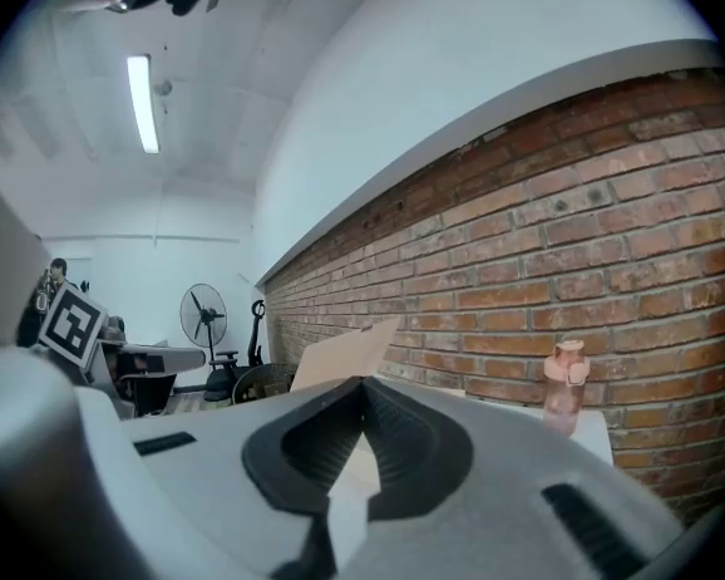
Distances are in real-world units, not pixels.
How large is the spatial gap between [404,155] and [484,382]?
638mm

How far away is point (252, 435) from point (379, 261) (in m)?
0.698

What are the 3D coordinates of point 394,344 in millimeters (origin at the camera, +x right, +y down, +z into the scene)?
(116, 199, 667)

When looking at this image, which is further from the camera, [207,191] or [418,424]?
[207,191]

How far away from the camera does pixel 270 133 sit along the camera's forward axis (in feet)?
5.590

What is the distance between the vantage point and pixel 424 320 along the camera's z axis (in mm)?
568

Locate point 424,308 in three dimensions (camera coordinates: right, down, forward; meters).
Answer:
(0.192, 0.057, 0.567)

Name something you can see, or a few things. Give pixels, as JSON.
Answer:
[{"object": "cover", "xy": [348, 353]}]

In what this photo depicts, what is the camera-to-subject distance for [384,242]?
695 mm

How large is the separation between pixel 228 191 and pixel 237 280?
147.1 cm

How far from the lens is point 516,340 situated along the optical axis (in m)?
0.361

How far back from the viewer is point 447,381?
0.501m

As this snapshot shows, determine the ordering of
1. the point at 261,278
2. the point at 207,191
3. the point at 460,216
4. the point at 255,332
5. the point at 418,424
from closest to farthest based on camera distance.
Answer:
the point at 418,424, the point at 460,216, the point at 255,332, the point at 261,278, the point at 207,191

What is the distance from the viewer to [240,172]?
2.283 m

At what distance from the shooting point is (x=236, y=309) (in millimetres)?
2423

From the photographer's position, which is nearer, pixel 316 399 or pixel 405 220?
pixel 316 399

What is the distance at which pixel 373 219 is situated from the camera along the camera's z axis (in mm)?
738

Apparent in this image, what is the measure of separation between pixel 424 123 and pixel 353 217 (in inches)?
20.71
